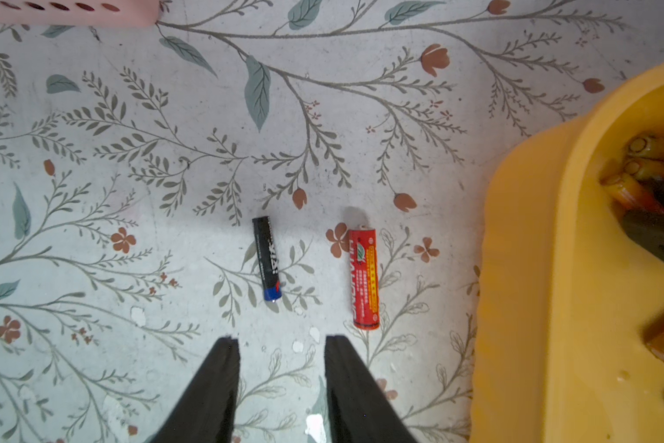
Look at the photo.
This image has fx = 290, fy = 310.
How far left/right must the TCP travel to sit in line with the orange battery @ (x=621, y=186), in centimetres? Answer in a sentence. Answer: The lateral offset of the orange battery @ (x=621, y=186) from the gripper fingertips is 16.2 cm right.
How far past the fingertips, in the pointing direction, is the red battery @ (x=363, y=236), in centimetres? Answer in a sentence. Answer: In the pointing direction, the distance still to close between the jaws and the red battery @ (x=363, y=236) is 6.1 cm.
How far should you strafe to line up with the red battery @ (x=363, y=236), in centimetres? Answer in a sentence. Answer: The left-right offset of the red battery @ (x=363, y=236) with respect to the end effector is 3.8 cm right.
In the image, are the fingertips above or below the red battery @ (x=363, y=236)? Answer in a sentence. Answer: In the image, the fingertips are below the red battery @ (x=363, y=236).
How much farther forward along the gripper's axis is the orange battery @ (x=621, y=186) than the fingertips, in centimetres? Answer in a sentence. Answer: Along the tool axis, the orange battery @ (x=621, y=186) sits beyond the tool tip by 6.5 cm.
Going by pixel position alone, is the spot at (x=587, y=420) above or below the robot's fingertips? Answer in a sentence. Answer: In the frame, the spot at (x=587, y=420) is below the robot's fingertips.
